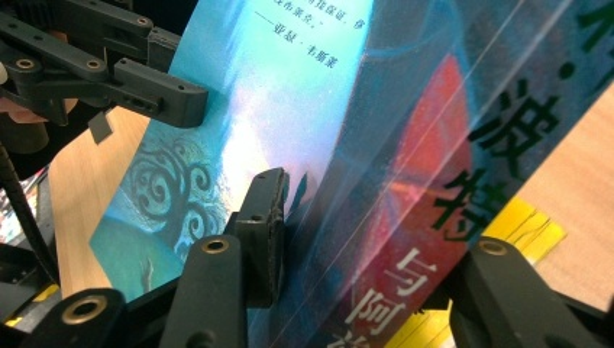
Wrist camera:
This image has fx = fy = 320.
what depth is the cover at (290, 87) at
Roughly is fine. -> 13 cm.
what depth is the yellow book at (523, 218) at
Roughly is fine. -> 16 cm.
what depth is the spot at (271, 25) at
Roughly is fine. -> 14 cm.
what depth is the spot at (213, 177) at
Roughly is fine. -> 15 cm.
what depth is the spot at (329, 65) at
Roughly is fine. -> 11 cm.
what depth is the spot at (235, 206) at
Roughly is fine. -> 14 cm.
